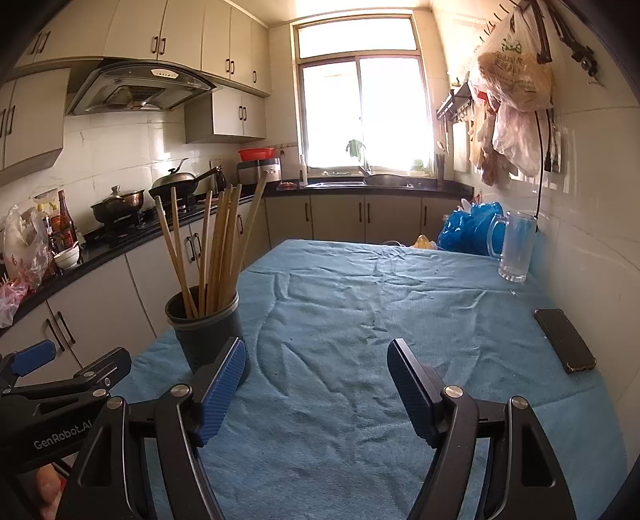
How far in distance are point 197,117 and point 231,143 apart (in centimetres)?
61.8

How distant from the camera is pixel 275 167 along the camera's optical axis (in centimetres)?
169.3

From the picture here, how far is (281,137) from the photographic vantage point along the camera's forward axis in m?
2.019

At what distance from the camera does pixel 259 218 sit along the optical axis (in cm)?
170.1

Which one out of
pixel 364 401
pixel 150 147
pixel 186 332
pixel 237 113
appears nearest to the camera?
pixel 186 332

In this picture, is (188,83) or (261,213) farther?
(261,213)

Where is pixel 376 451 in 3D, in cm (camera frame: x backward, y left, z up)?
(-17.5, -5.5, -15.8)

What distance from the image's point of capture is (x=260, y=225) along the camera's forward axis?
67.75 inches

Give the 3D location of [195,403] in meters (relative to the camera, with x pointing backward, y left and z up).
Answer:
(-0.065, 0.039, -0.041)

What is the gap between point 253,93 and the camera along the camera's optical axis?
168.2 cm

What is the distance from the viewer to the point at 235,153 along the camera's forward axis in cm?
209.0

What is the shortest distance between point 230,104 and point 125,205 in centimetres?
121.5

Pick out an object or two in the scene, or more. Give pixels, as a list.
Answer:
- phone (563,340)

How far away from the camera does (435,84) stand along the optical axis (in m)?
1.376

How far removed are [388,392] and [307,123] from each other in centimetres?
235.9

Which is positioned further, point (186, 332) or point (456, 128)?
point (456, 128)

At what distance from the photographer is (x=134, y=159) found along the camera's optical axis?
1116 mm

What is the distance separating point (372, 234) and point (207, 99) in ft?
5.107
